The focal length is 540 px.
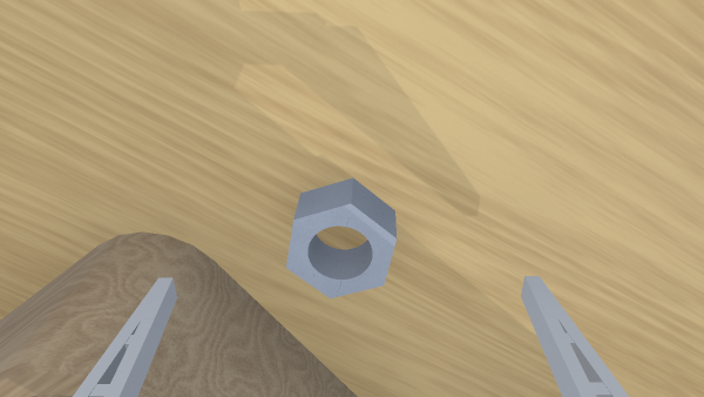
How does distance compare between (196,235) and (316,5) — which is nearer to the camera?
(316,5)

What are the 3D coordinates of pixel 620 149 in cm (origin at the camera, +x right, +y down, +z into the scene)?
(8.2, -1.5, 16.7)

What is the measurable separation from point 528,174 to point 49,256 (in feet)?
0.560

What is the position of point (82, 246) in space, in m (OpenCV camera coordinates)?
(-0.097, 0.017, 0.194)

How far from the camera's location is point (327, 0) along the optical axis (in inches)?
5.87

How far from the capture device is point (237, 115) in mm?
167

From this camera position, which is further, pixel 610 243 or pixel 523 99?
pixel 610 243

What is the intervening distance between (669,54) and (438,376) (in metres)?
0.140

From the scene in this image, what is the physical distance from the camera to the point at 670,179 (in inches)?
6.74

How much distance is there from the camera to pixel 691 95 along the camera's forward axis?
15.8 centimetres

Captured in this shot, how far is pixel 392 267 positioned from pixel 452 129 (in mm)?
55

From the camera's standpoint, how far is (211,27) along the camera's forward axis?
15.4 centimetres

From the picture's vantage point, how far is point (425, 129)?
16.6cm

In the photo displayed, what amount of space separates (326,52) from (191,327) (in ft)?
0.304

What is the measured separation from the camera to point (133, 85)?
16.3 cm

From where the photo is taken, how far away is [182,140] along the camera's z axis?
0.172 m

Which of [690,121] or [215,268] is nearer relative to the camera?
[690,121]

